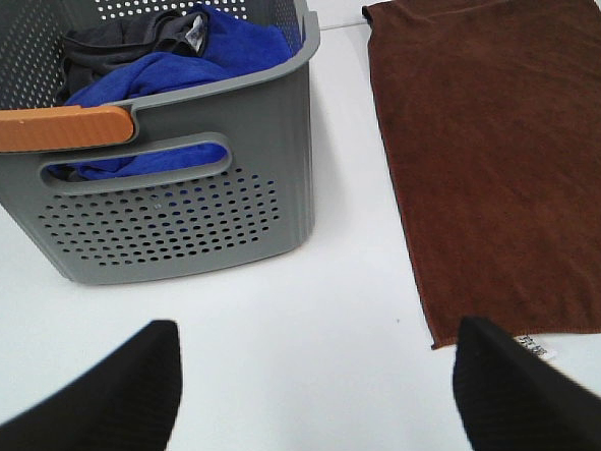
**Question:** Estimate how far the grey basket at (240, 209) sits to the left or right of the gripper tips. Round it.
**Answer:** 5 cm left

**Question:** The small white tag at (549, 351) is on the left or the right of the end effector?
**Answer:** Right

